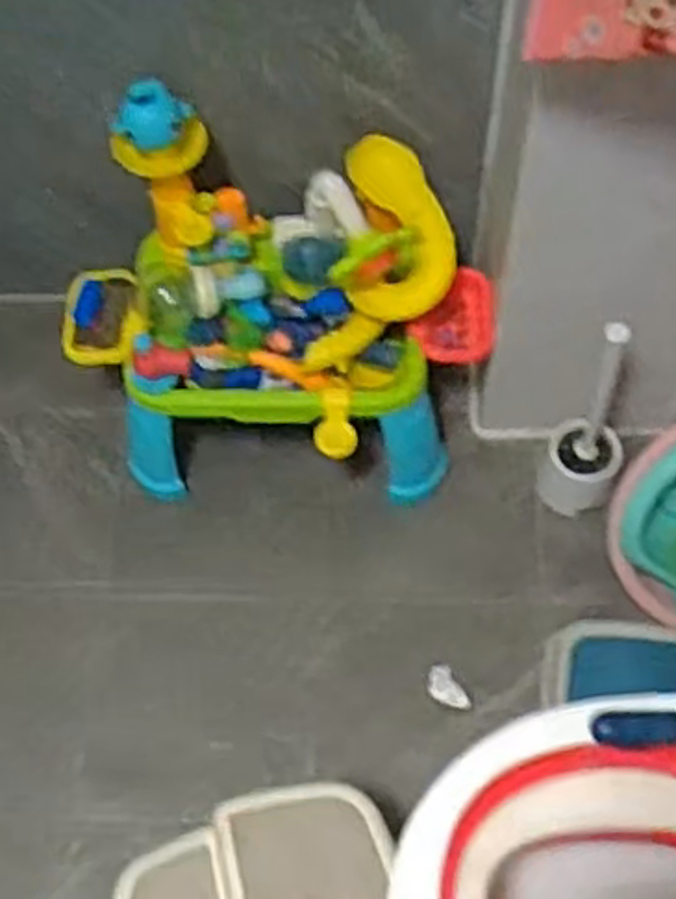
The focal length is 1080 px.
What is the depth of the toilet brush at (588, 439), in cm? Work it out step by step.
Edge pixels: (632, 333), (547, 507)
Actual span across the line of sight ≈ 23.7 cm
Apparent span = √((632 − 547)² + (507 − 333)²) = 194 px
Depth = focal length × actual span ÷ apparent span = 1080 × 23.7 ÷ 194 = 131.9 cm
